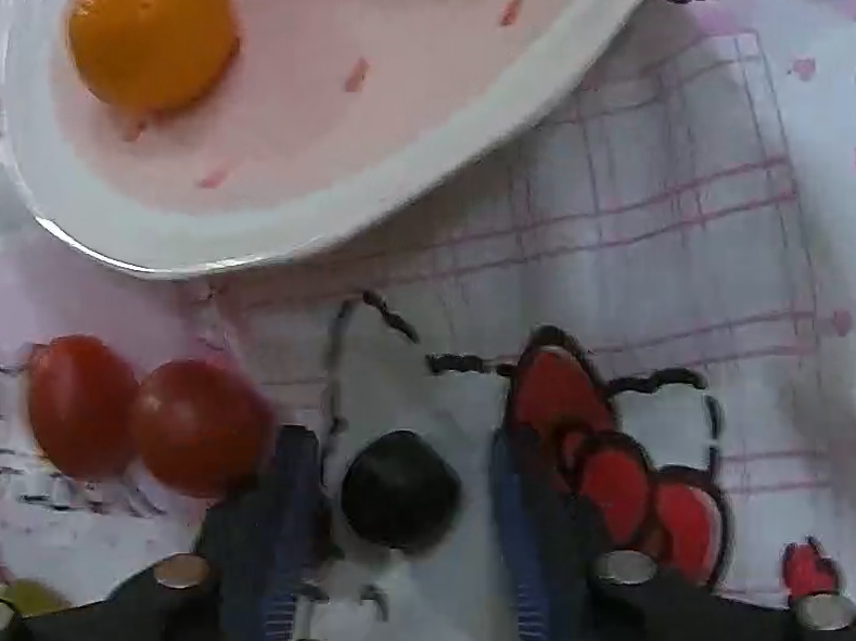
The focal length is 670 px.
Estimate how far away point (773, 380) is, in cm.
9.2
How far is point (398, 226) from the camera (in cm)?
13.1
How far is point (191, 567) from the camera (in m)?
0.077
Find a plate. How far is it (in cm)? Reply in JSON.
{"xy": [417, 22], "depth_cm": 13.5}
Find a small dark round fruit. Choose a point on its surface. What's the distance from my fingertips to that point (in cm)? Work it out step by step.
Where the fingertips would meet: pixel (411, 462), depth ≈ 12.9 cm
Small dark round fruit: pixel (398, 486), depth ≈ 11.7 cm
Forward = object depth - fingertip depth = 11.7 - 12.9 = -1.2 cm
Right of the fingertips ≈ -0.2 cm
Down from the fingertips ≈ 0.1 cm
Total distance = √(forward² + right² + down²) = √((-1.2)² + (-0.2)² + 0.1²) = 1.2 cm
